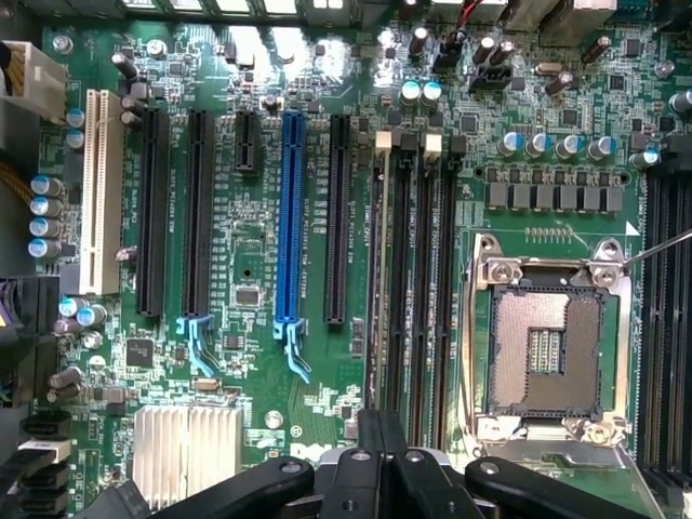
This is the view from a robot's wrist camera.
Prompt: Say how far the silver heatsink at (186, 453) is from the ram at (377, 280). Roughly is fine.
Response: approximately 4 in

Prompt: Determine whether the CPU socket at (541, 350) is located at a distance greater than 10 in from the camera. Reply YES or NO.
Response: NO

Prompt: What's the distance to the spot at (402, 327) from the camera position? Roughly is fine.
Response: approximately 8 in

Prompt: The silver heatsink at (186, 453) — depth? Roughly is fine.
Response: approximately 7 in

